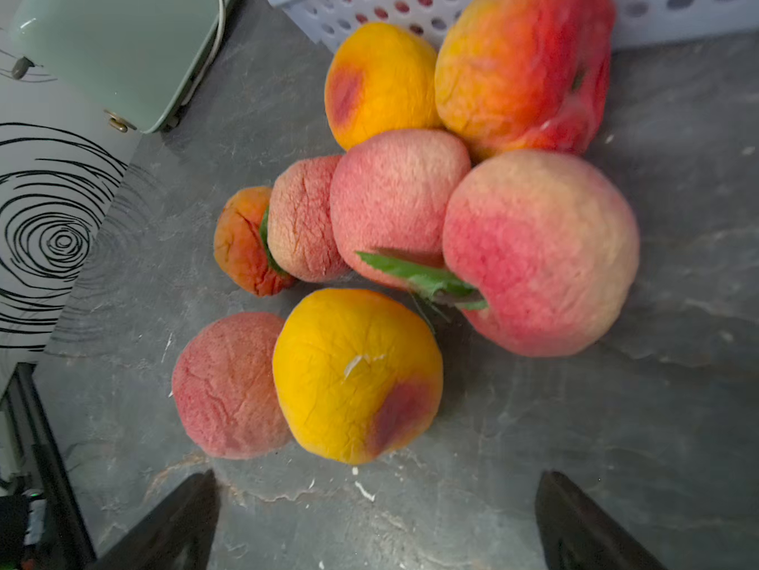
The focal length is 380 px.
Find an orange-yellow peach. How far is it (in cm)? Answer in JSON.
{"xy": [520, 80], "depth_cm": 13.4}
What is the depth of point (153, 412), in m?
0.322
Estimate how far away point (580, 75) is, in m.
0.144
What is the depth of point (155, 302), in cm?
38.0
